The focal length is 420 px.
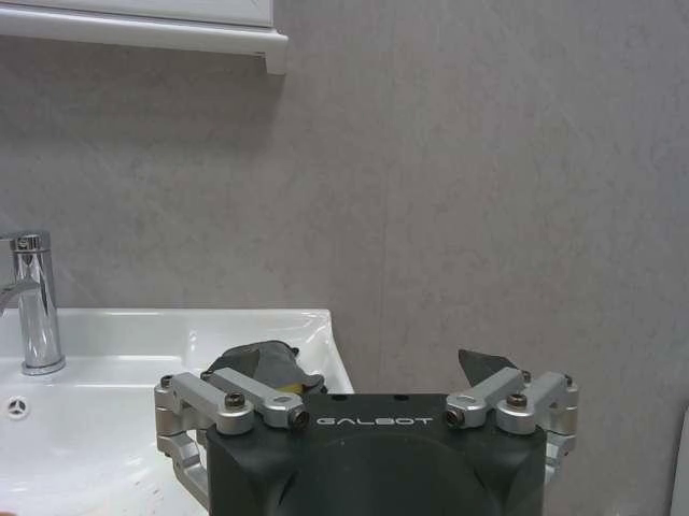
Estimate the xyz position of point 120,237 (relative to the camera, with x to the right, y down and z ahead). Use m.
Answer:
(-0.334, -0.037, 0.639)

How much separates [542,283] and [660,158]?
30.6 cm

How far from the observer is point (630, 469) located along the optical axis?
31.99 inches

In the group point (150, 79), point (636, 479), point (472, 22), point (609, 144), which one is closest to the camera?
point (150, 79)

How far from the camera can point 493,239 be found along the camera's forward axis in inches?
28.35

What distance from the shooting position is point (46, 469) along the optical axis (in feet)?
1.707

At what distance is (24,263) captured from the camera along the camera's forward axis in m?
0.538

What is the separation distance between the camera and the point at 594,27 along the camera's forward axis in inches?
27.25

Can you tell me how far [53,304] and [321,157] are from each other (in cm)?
43.7

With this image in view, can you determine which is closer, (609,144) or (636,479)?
(609,144)

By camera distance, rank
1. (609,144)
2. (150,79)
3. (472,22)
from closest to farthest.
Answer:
(150,79) < (472,22) < (609,144)

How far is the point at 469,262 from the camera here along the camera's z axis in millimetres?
721

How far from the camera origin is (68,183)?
0.619m

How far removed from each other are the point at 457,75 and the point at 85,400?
28.30 inches

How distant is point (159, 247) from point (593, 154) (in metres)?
0.740

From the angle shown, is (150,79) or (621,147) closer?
(150,79)

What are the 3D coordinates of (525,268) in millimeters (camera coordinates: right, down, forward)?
(327, 12, 734)

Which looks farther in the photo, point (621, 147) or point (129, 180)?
point (621, 147)

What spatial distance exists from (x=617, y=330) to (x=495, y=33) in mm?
571

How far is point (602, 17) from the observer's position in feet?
2.269

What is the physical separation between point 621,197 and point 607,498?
584 mm

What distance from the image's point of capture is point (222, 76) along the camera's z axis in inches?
24.72

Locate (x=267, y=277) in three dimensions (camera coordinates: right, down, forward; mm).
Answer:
(-115, 27, 678)
